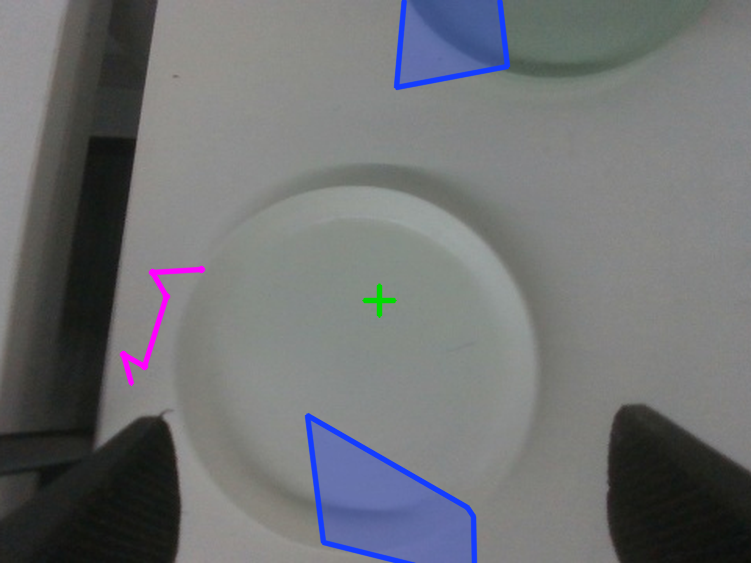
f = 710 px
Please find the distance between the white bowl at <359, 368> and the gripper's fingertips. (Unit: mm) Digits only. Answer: 254
